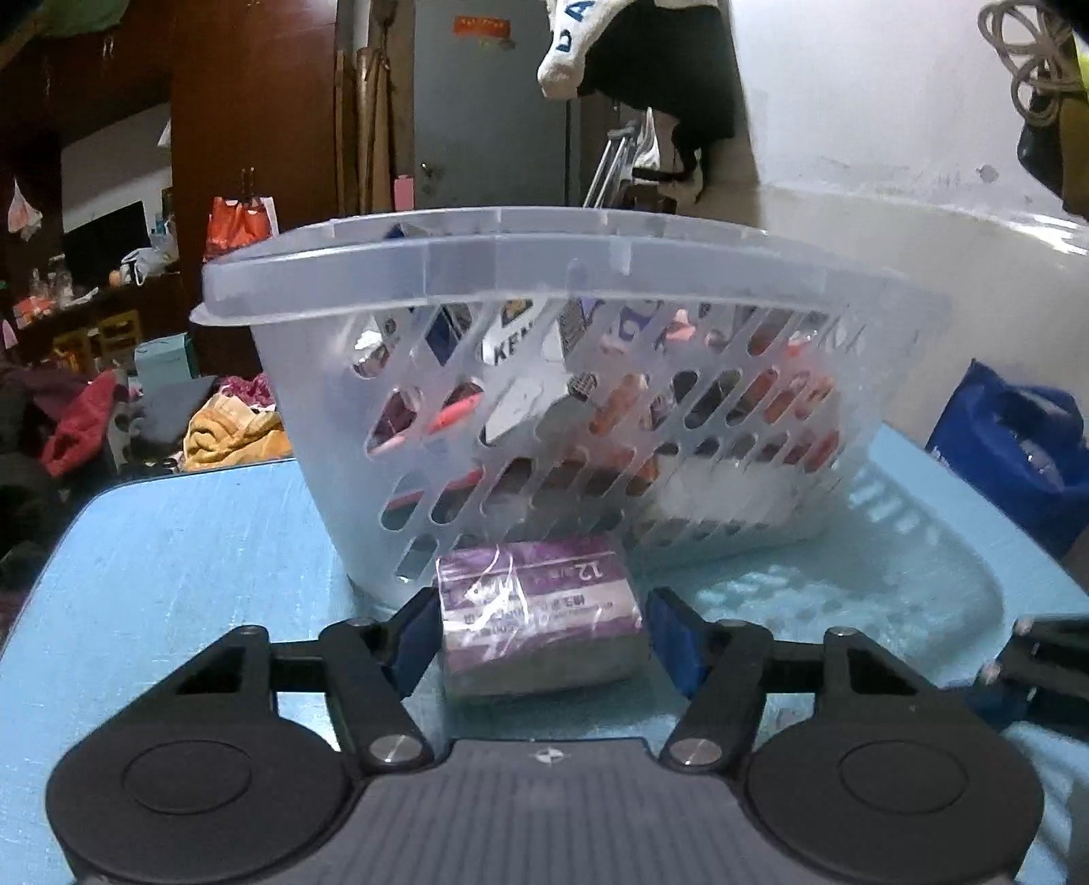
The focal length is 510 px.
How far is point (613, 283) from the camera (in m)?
0.113
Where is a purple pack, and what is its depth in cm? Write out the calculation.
Location: (538, 617)
Endpoints: (442, 625), (638, 607)
Size in the image = √((638 − 442)² + (625 − 607)²) = 197 px
Physical size ≈ 5.6 cm
Depth = focal length × physical size / size in the image = 510 × 5.6 / 197 = 14.5 cm
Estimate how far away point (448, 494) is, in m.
0.156
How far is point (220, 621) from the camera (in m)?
0.166
